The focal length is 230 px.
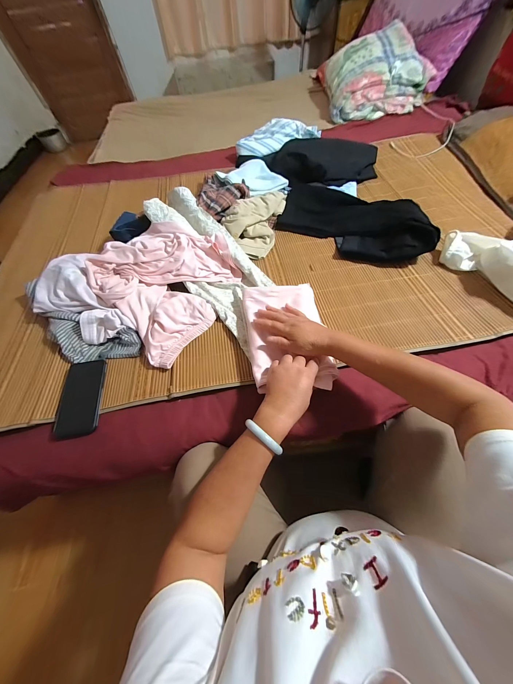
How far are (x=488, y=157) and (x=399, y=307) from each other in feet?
2.488

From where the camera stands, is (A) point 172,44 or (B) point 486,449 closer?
(B) point 486,449

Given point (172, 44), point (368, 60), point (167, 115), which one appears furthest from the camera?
point (172, 44)

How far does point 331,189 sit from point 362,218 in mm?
204

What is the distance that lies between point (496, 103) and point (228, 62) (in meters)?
1.912

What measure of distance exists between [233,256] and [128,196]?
0.589 metres

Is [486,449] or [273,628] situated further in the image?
[486,449]

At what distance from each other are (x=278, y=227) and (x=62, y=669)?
4.600 ft

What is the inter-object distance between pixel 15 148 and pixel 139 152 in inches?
58.18

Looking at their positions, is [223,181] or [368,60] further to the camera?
[368,60]

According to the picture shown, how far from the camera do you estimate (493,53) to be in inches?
39.56

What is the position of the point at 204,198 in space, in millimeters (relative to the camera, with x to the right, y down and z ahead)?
(-175, -479, 758)

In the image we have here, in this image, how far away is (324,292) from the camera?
60.7 centimetres

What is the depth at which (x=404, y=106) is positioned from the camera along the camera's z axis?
1.078 metres

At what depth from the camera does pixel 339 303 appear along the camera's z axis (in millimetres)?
589

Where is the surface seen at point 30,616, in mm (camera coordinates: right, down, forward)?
(-657, 799, 660)

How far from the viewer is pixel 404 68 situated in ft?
3.321

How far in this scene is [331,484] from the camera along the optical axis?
2.283ft

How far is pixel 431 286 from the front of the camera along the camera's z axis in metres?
0.593

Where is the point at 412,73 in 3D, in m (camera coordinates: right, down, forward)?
(0.703, -1.206, 1.021)

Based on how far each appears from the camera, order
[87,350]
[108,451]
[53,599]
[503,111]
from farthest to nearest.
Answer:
[503,111] > [53,599] > [87,350] > [108,451]

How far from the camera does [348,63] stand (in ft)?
3.604

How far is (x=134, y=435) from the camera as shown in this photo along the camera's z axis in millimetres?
450
